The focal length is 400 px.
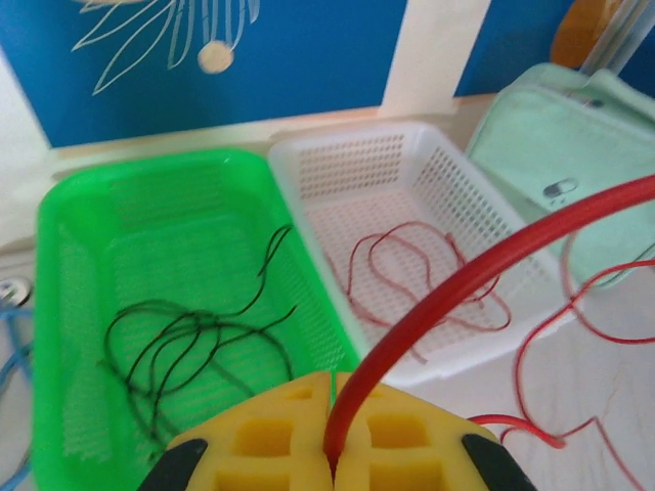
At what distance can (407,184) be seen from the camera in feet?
2.109

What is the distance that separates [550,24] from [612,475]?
58.2cm

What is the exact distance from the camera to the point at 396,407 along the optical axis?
7.3 cm

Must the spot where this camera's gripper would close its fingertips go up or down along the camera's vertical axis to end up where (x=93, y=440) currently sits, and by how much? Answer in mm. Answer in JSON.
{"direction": "down", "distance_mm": 132}

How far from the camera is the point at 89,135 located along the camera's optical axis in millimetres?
445

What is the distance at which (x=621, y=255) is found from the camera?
0.503 meters

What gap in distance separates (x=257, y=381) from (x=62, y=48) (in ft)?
1.233

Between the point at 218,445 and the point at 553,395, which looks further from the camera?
the point at 553,395

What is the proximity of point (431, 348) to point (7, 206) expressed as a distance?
0.529 meters

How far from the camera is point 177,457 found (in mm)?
58

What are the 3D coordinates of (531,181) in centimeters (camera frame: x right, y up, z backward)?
(26.6, 8.3, -52.2)

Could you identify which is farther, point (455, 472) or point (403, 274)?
point (403, 274)

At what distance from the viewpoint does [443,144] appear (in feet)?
1.889

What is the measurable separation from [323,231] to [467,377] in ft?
0.864

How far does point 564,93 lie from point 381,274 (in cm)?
30.0

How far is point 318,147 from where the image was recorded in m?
0.551

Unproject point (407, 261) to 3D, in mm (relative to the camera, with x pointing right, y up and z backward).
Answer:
(110, -23, -556)

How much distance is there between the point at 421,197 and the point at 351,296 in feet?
0.700

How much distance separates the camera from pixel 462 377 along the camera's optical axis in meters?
0.465

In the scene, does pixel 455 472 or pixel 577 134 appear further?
pixel 577 134

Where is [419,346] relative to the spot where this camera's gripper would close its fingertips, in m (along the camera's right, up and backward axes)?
(0.106, -0.085, -0.383)

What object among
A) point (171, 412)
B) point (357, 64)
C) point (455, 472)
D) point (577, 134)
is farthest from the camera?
point (357, 64)

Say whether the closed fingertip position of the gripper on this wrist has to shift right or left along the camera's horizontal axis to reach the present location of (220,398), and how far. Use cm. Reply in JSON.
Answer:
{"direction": "left", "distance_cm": 11.2}

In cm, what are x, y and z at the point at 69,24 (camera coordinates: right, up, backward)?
(-23.4, 20.0, -36.0)

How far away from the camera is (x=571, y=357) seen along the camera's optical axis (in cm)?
49.9

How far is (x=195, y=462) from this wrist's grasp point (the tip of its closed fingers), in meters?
0.042

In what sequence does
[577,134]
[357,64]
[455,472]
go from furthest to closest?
1. [357,64]
2. [577,134]
3. [455,472]
